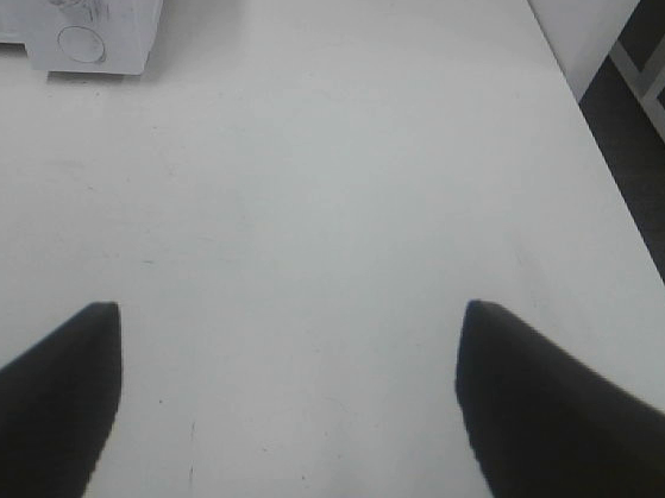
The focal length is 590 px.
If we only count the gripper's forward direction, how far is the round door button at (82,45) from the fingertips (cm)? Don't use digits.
thirty-nine centimetres
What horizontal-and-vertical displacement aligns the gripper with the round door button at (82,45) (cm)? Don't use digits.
left by sixteen centimetres / up by one centimetre
